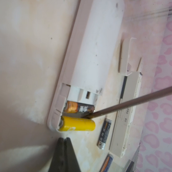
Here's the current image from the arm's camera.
- the surface at (39,122) depth from viewpoint: 72 millimetres
- the black-and-gold battery at (79,108) camera distance: 88 millimetres
- depth at the yellow battery at (77,124): 90 millimetres
